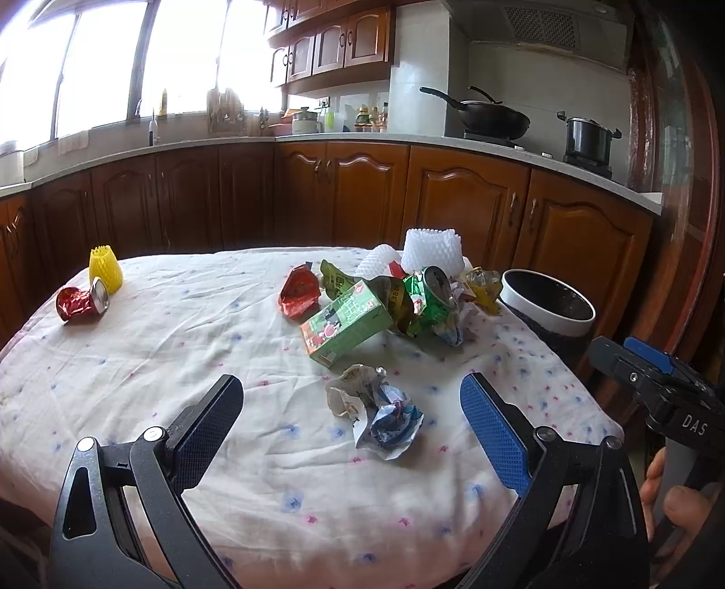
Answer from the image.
The depth gap between the surface at [348, 357] and the farther surface at [216, 234] is 1.098m.
In this image, the depth of the surface at [125, 387] is roughly 0.202m.
Checking the surface at [524, 318] against the surface at [304, 144], the farther from the camera turns out to be the surface at [304, 144].
The actual distance between the surface at [304, 144] and the surface at [524, 318] is close to 1.285m.
A string stretched from the surface at [216, 234] to the surface at [152, 399] would measure 1.369m.
Ranking the surface at [152, 399] and the surface at [265, 361] by depth, the farther comes out as the surface at [265, 361].
The surface at [348, 357] lies at a distance from the surface at [125, 387] of about 0.237m.
